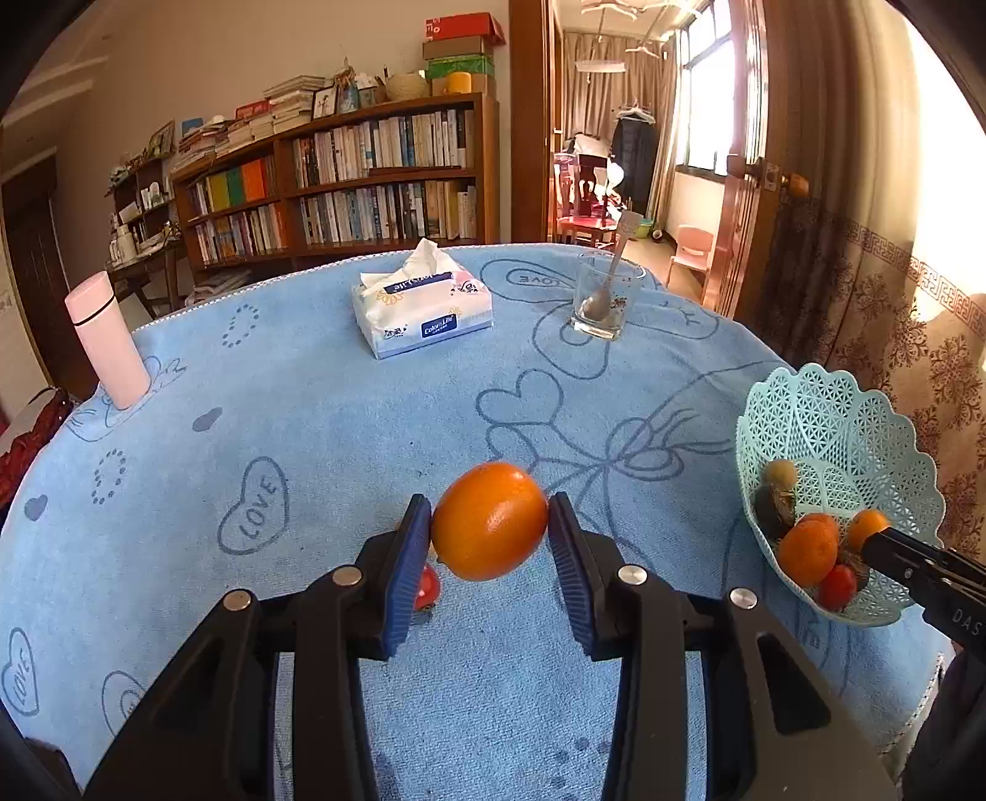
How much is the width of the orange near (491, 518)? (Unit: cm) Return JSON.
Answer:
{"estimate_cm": 4.0}
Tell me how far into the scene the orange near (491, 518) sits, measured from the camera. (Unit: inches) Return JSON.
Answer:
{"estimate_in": 4.4}
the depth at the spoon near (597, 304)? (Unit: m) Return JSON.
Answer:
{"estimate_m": 0.360}
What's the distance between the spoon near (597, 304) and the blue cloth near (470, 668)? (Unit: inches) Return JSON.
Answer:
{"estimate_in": 13.0}
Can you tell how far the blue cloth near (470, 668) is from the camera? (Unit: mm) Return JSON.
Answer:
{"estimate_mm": 154}
